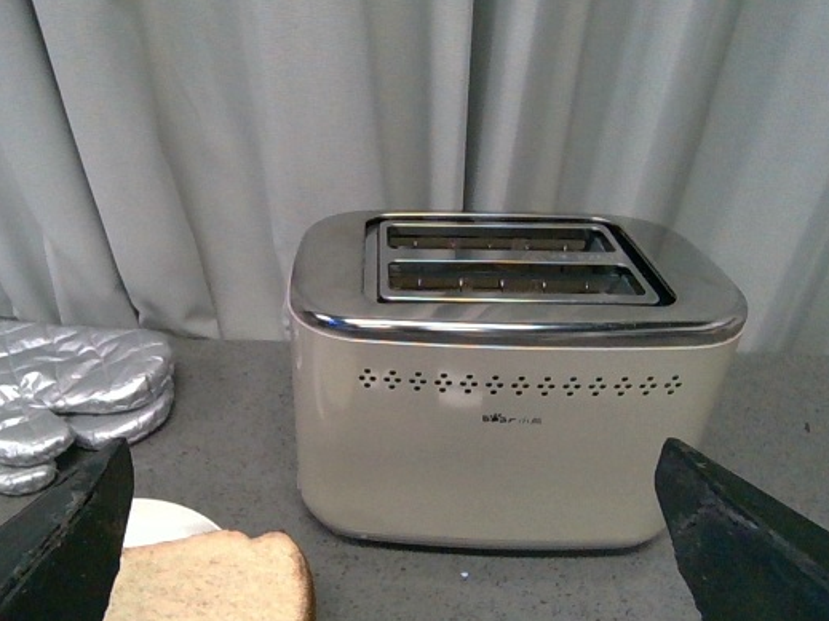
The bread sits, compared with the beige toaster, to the left in the photo.
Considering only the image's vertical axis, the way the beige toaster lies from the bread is up.
